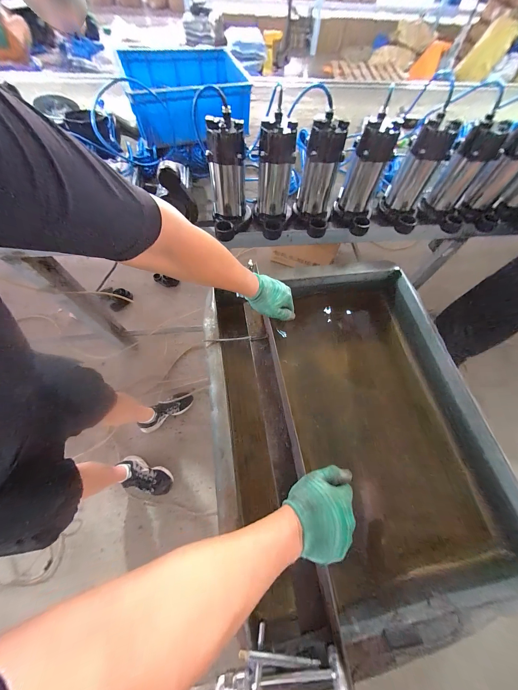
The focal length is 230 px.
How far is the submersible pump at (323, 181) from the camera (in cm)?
62.7
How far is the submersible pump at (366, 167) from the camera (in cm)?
63.7
